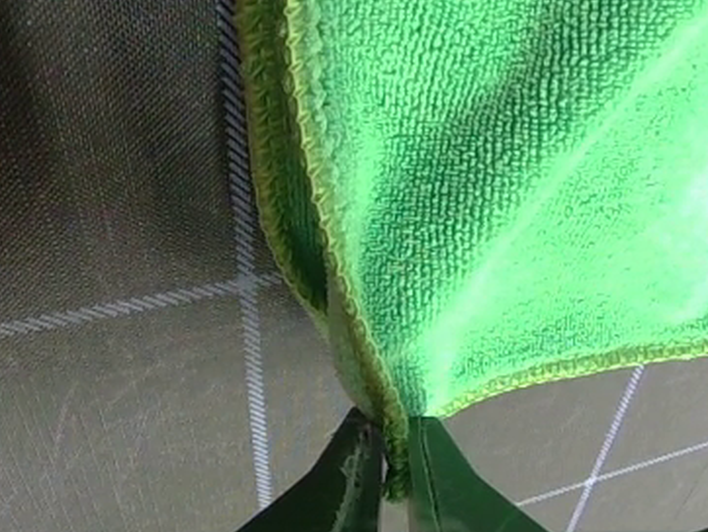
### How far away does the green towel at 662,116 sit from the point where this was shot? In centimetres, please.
About 13.7 centimetres.

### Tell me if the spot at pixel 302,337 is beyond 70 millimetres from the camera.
Yes.

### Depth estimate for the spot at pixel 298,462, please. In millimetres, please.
About 175 millimetres.

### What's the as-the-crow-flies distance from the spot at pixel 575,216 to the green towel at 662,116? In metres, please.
About 0.023 metres.

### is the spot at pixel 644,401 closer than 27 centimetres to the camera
Yes.

